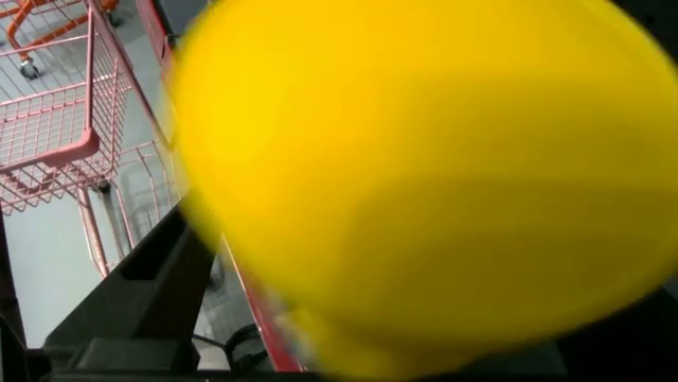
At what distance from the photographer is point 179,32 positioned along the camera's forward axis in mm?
380

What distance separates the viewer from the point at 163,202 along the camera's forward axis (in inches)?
51.21

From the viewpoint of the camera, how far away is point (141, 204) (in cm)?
129.9
